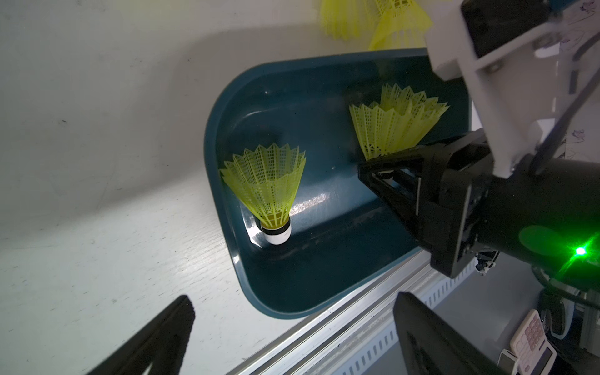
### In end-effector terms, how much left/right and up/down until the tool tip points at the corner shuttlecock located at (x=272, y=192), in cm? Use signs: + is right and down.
-1.7, -1.9

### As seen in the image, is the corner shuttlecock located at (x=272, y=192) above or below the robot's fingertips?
above

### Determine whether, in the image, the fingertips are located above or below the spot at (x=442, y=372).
above

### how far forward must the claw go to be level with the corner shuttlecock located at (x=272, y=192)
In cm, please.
6.5

